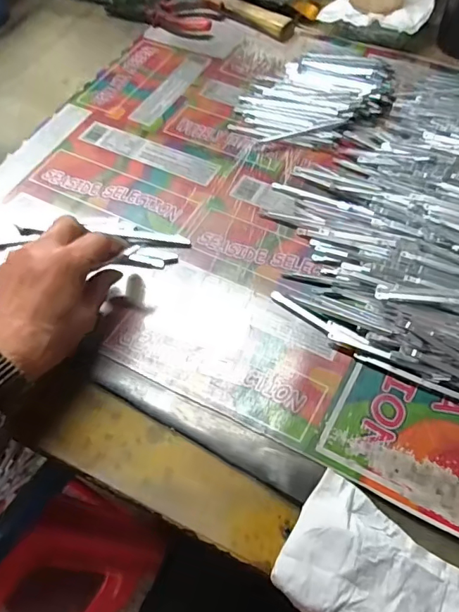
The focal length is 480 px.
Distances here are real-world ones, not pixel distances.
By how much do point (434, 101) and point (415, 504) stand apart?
1.252ft

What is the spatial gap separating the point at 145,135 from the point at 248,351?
0.273m

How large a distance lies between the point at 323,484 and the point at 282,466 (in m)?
0.029

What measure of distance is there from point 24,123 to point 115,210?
181mm

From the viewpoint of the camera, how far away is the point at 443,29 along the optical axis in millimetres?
542

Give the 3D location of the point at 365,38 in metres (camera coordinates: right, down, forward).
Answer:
(0.155, -0.302, 0.563)

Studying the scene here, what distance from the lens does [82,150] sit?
50.6 cm

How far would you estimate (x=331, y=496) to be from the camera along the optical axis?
29.0cm

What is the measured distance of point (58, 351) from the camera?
0.334 m

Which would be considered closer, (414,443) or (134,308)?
(414,443)

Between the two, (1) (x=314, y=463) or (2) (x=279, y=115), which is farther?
(2) (x=279, y=115)

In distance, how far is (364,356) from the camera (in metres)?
0.350

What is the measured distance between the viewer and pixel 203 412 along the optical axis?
0.334 meters

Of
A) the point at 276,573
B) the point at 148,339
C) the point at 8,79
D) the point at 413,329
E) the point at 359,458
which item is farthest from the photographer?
the point at 8,79

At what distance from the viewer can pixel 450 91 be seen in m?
0.486

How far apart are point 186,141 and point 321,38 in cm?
22.5

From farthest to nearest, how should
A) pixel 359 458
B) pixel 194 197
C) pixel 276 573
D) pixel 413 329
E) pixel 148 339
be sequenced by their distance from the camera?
pixel 194 197
pixel 148 339
pixel 413 329
pixel 359 458
pixel 276 573

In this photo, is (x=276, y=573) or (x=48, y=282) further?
(x=48, y=282)

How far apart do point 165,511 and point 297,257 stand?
0.226 m

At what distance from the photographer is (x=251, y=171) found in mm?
470

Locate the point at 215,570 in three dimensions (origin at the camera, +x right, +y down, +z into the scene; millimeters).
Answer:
(-12, 239, 416)

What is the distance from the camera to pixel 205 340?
1.223ft

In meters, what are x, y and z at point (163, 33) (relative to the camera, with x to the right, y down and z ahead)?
(-0.078, -0.326, 0.612)
